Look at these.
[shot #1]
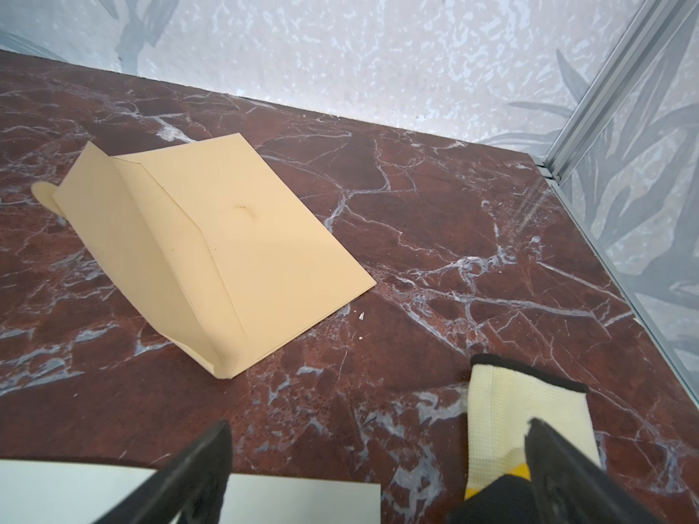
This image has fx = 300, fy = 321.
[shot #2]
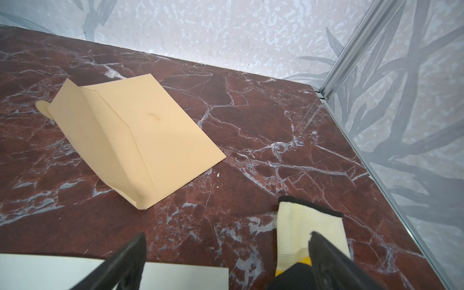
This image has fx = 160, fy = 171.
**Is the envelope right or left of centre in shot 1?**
left

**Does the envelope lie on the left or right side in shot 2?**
left

